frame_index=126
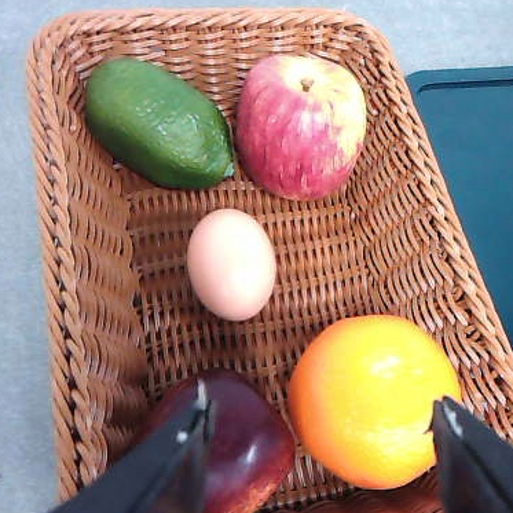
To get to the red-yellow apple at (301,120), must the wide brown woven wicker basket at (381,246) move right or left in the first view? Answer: Left
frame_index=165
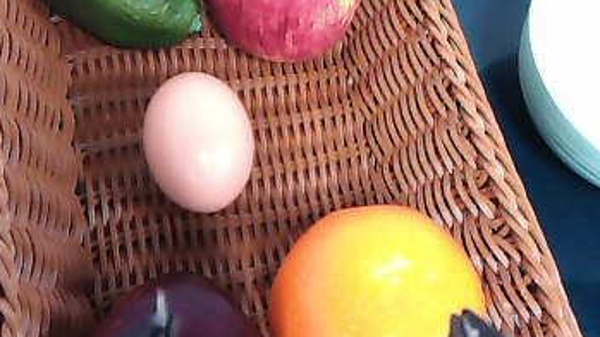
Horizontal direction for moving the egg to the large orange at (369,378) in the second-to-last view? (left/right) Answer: Right
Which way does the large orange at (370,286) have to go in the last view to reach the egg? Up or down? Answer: Up
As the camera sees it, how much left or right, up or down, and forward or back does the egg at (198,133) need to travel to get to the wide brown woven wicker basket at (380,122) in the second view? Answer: Right 7.4 centimetres, up 0.6 centimetres and forward 5.4 centimetres
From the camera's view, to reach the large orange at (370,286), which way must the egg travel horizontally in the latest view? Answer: Right
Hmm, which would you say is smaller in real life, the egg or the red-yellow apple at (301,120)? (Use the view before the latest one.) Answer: The egg
